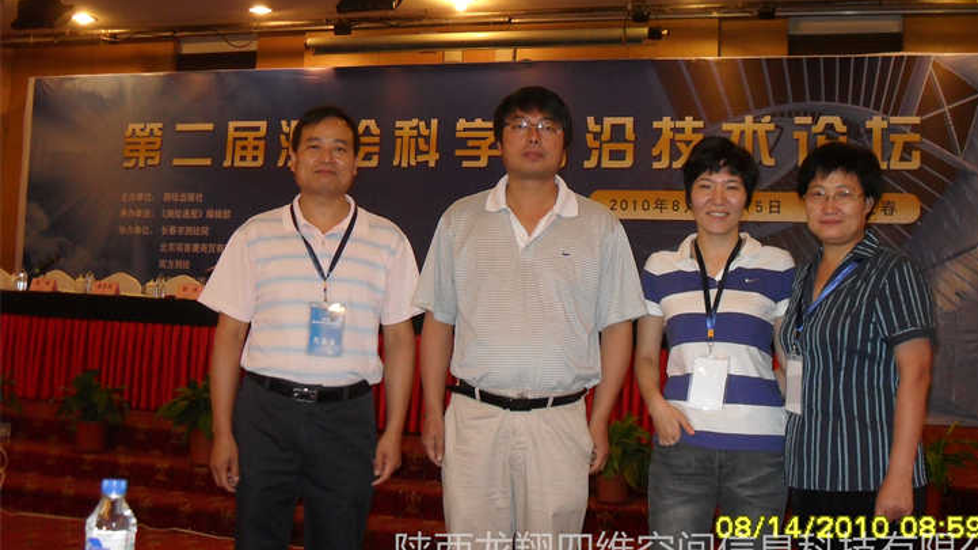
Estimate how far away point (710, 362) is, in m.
2.475
